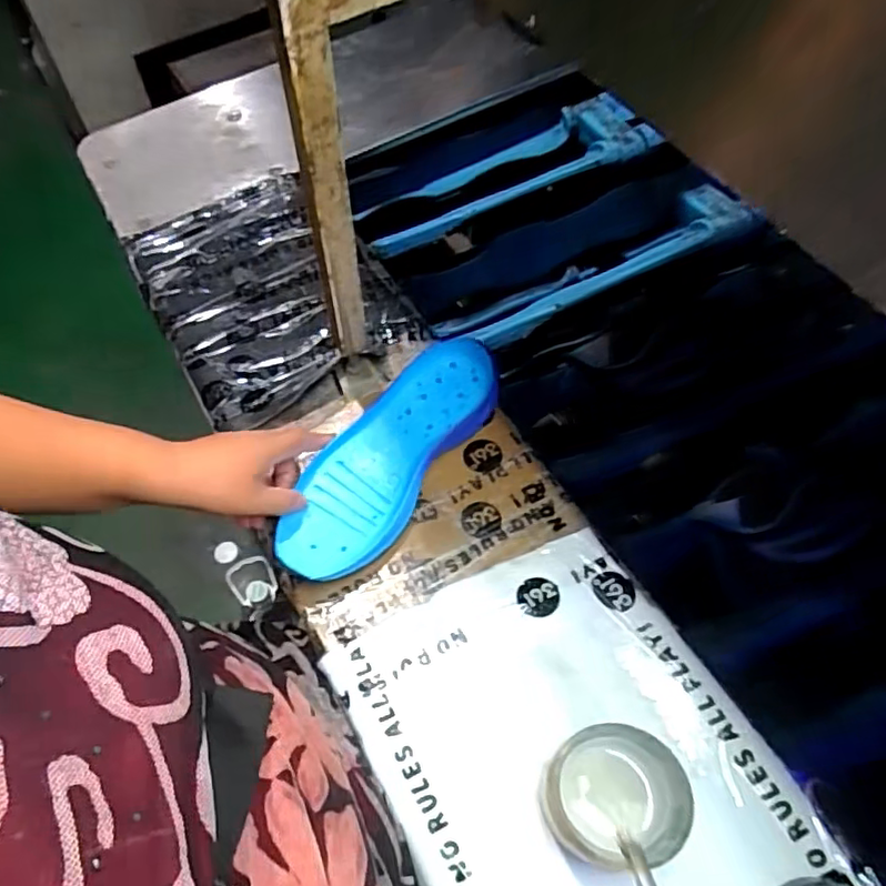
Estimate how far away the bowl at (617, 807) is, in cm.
41.6
